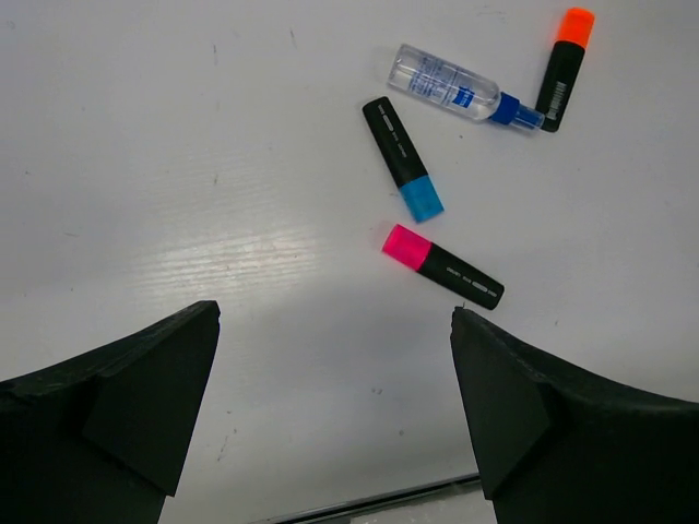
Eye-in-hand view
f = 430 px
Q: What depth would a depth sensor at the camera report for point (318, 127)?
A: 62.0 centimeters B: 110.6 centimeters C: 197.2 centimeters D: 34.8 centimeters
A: D: 34.8 centimeters
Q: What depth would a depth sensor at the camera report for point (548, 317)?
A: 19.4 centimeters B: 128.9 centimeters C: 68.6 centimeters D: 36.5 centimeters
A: D: 36.5 centimeters
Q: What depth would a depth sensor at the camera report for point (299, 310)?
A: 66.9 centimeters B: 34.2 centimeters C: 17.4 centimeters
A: B: 34.2 centimeters
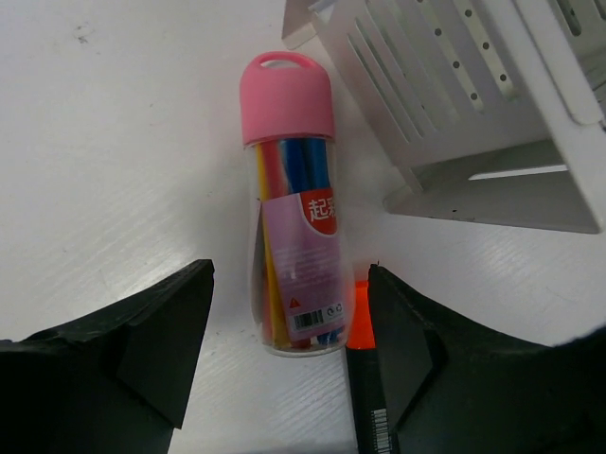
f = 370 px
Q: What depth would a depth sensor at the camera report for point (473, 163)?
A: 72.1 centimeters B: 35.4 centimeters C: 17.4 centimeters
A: C: 17.4 centimeters
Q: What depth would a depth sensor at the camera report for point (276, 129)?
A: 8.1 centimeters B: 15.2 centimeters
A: B: 15.2 centimeters
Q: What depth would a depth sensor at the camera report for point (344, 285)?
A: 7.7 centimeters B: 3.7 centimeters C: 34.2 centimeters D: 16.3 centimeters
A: D: 16.3 centimeters
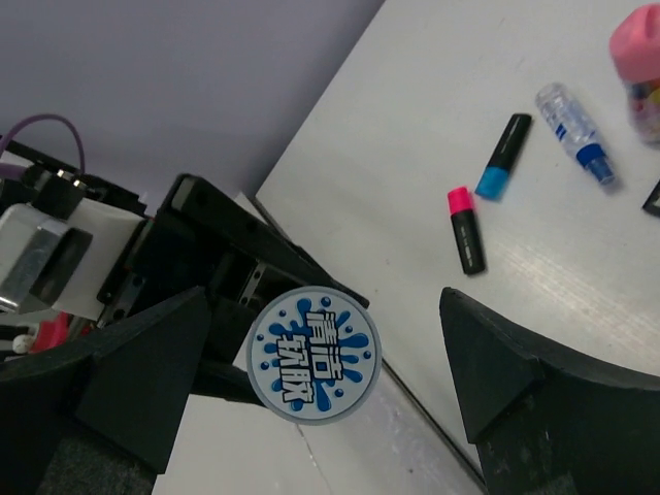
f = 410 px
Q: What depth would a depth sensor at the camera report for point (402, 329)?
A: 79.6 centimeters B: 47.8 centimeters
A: B: 47.8 centimeters
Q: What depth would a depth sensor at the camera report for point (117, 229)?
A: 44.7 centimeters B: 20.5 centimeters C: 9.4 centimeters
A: B: 20.5 centimeters
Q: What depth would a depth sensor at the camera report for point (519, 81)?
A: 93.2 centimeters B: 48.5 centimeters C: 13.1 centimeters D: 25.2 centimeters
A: B: 48.5 centimeters
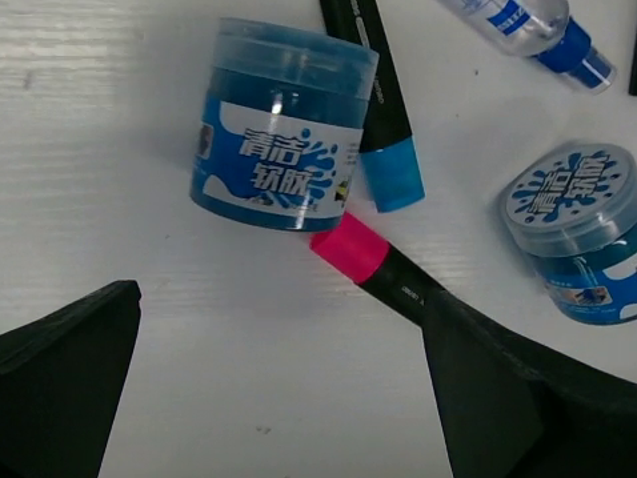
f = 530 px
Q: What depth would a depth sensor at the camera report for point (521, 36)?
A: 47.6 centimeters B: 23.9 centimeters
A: B: 23.9 centimeters
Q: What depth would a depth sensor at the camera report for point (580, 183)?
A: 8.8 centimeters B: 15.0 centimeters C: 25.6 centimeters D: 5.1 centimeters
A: C: 25.6 centimeters
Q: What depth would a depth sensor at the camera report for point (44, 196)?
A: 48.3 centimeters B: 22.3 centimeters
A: B: 22.3 centimeters
